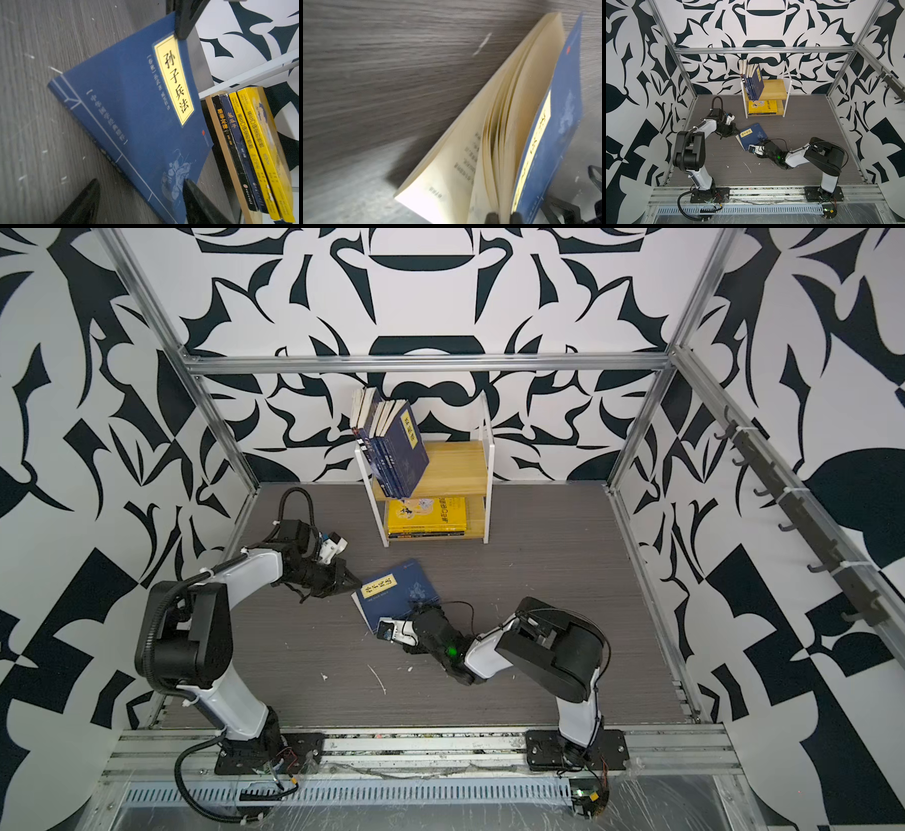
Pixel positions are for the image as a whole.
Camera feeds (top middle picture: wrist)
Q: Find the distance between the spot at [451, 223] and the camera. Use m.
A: 0.142
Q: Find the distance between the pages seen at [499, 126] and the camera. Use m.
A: 0.135
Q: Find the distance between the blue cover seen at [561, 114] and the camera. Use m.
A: 0.176
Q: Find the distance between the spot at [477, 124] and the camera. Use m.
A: 0.146
